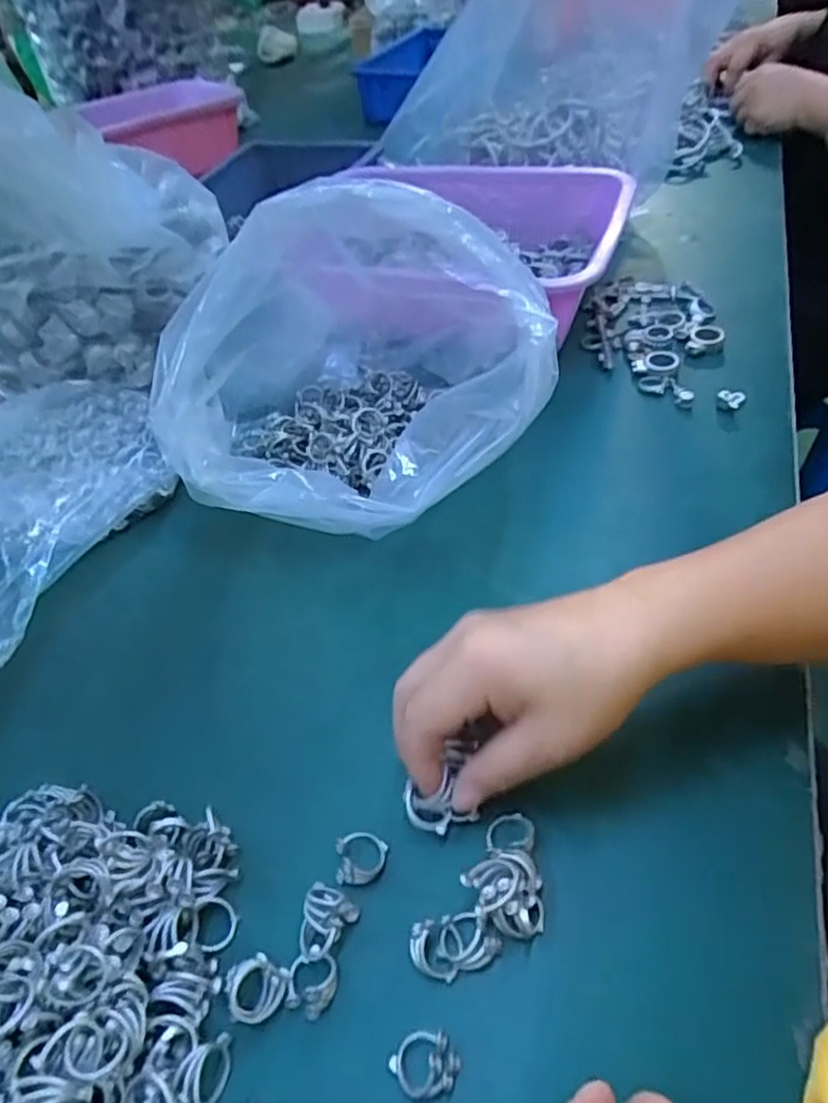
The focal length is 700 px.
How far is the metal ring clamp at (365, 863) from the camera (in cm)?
31.3
